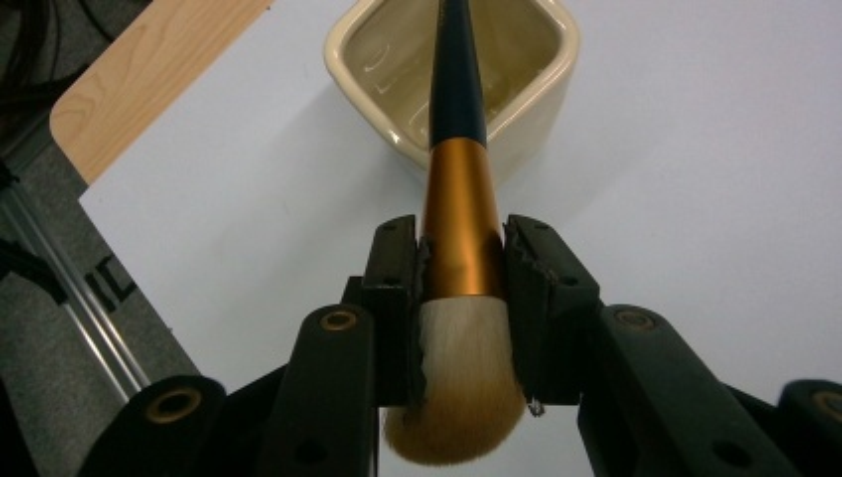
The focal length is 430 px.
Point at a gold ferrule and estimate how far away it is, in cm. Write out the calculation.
Location: (459, 229)
Opposite edges: (423, 220), (497, 217)
Size in pixels = √((497 − 423)² + (220 − 217)²) = 74 px
Actual size ≈ 1.8 cm
Distance from the camera = focal length × actual size ÷ size in pixels = 430 × 1.8 ÷ 74 = 10.5 cm
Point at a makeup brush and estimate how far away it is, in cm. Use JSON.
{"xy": [443, 432], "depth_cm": 8.1}
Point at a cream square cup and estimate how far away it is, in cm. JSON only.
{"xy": [382, 38], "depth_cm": 19.8}
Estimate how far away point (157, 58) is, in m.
0.337
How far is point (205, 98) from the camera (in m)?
0.305
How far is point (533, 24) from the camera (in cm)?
17.4
